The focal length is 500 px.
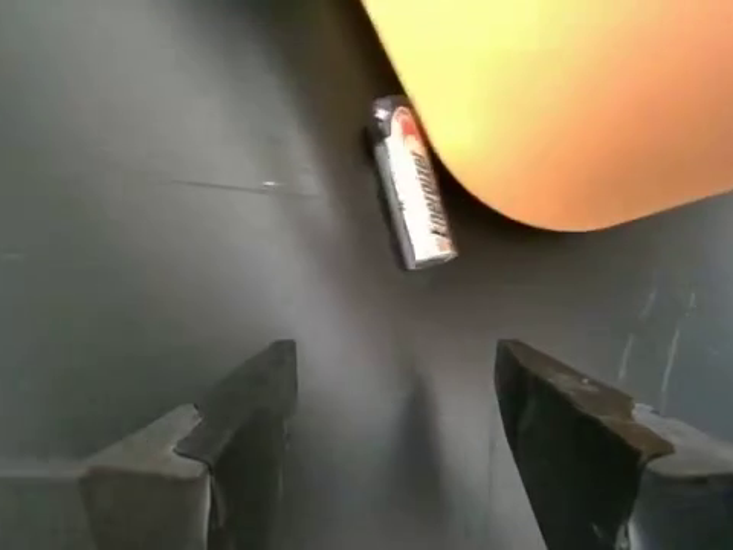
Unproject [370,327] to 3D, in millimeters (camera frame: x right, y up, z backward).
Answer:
(1, -15, -139)

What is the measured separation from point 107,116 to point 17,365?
75mm

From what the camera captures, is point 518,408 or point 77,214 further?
point 77,214

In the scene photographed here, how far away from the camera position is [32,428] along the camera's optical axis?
0.117m

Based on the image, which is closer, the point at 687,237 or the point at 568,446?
the point at 568,446

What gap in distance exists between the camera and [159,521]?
0.047 m

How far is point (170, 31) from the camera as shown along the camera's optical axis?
153 millimetres

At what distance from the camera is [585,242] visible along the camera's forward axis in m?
0.157

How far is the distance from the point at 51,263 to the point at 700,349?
0.190m

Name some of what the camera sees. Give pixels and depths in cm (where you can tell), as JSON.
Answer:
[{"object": "tabletop", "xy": [54, 229], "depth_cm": 13.2}, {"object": "orange bin", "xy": [617, 92]}, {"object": "red label", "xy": [411, 182], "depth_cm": 13.8}]

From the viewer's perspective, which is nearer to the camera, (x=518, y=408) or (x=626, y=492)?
(x=626, y=492)

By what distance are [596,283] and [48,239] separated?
0.524ft

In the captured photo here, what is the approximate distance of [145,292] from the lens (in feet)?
0.432

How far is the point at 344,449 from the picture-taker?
12.9cm

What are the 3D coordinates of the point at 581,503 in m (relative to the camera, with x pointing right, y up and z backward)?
(0.032, -0.034, -0.075)

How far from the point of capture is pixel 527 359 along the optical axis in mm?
93

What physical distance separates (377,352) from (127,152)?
0.093m

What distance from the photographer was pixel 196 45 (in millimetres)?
153
